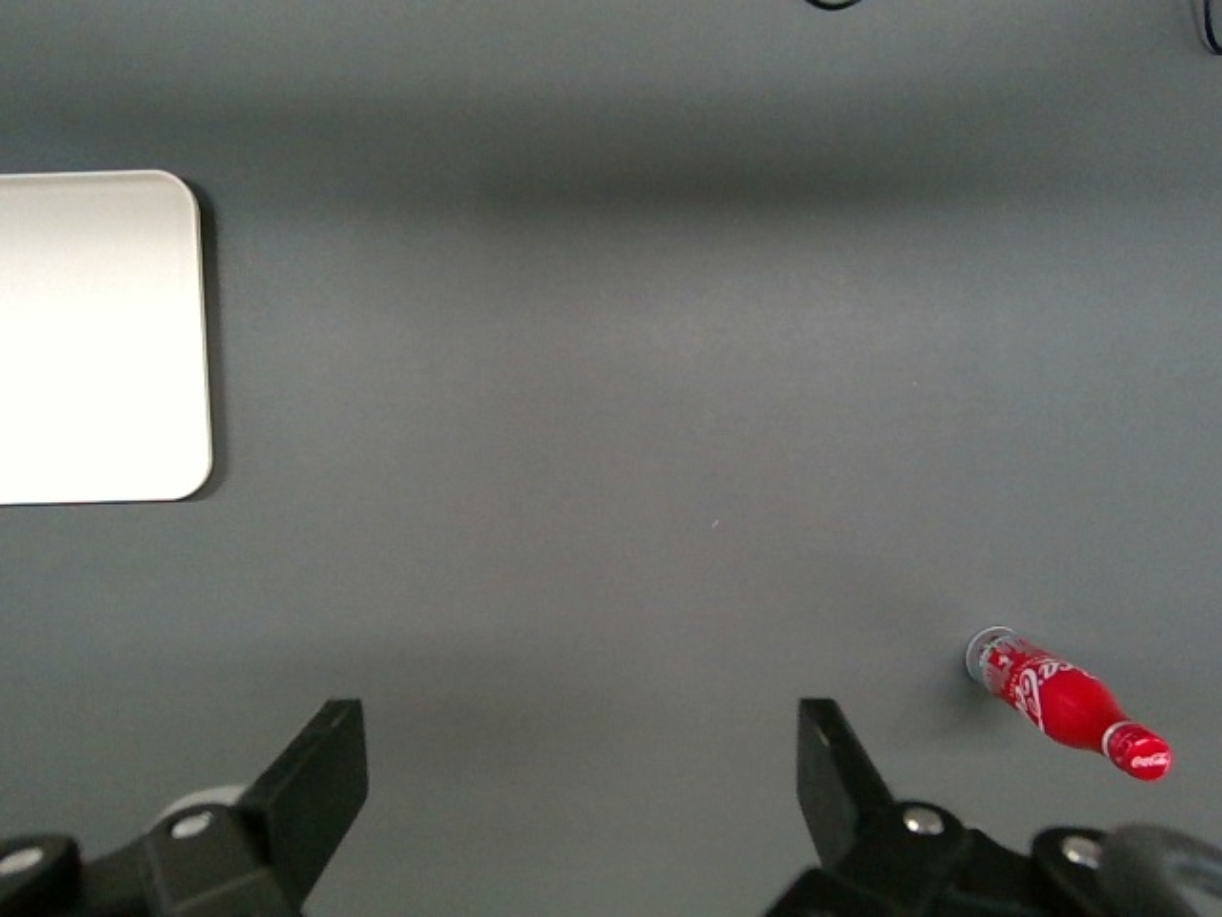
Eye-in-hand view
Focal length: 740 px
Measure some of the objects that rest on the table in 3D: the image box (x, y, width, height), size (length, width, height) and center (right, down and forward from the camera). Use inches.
red coca-cola bottle: [966, 627, 206, 154], [1.7, 1.5, 7.2], [11.9, 6.3, 19.9] in

